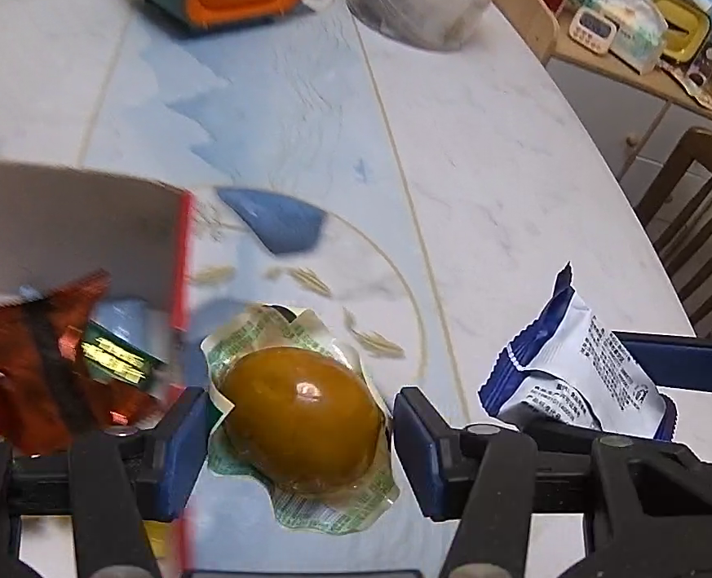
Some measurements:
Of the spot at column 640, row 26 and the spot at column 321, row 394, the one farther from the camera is the spot at column 640, row 26.
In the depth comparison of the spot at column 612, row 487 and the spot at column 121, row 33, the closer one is the spot at column 612, row 487.
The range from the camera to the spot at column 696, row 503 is 0.08 metres.
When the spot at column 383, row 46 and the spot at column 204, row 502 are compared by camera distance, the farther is the spot at column 383, row 46.
